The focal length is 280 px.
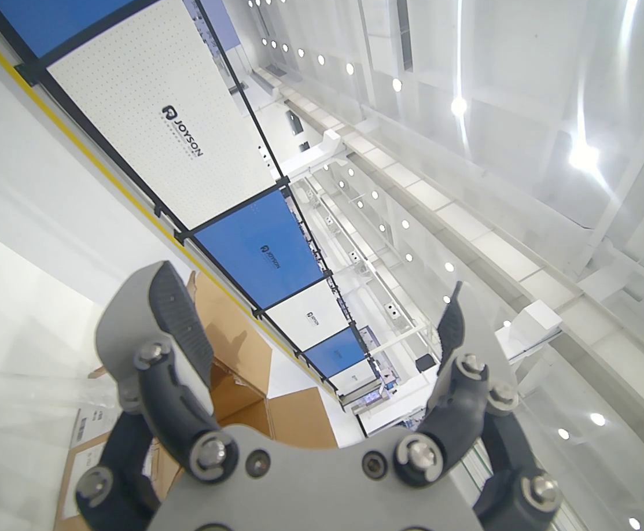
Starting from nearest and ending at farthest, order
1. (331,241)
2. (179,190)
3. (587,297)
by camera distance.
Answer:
(179,190) → (587,297) → (331,241)

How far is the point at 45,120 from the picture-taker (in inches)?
58.46

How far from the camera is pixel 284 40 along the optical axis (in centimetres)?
890.6

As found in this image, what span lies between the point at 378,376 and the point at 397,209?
4.56m

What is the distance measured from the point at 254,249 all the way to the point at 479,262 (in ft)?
17.31

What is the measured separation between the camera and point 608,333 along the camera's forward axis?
4148 millimetres

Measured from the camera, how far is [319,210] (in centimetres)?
873.6

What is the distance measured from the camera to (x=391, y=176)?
7288 mm

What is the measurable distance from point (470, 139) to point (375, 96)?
279.9 centimetres

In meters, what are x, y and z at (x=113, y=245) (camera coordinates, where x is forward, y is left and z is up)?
(1.597, 1.255, 0.121)

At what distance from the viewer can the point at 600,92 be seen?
3.38 meters

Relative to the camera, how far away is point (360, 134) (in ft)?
26.93

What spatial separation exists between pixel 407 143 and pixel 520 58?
3023mm

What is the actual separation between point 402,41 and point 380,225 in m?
4.67

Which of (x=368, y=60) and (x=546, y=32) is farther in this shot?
(x=368, y=60)

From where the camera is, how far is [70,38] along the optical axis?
4.892ft

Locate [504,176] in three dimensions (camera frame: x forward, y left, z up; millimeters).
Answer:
(5314, -3519, 1723)

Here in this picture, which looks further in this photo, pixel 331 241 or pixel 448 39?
pixel 331 241

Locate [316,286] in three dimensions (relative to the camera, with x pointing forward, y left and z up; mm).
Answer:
(3678, 63, -274)

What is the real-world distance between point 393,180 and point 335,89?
11.843 feet

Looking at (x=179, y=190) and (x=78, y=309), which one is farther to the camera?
(x=179, y=190)

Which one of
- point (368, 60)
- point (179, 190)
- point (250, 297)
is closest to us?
point (179, 190)

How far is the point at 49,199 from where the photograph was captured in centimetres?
127.4
